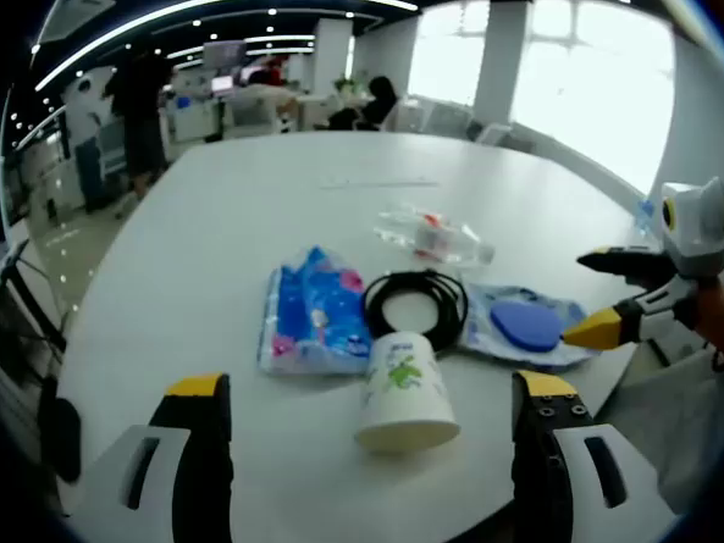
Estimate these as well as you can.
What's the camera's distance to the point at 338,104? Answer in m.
2.61 m.
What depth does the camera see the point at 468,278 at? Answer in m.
0.33 m.
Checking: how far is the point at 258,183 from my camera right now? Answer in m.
0.51 m.
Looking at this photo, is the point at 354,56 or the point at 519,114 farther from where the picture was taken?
The point at 354,56.
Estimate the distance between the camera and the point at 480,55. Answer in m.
2.12 m.
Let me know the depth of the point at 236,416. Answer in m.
0.17 m.
